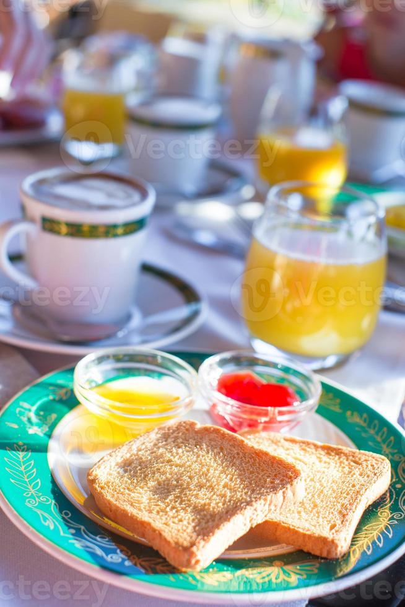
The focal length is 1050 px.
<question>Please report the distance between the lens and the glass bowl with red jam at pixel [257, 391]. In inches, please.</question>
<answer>22.9 inches.</answer>
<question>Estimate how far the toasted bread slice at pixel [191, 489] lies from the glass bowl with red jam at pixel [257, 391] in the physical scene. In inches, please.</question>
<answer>3.9 inches.</answer>
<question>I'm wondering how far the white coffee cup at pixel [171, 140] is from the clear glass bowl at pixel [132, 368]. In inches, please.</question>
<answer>13.0 inches.</answer>
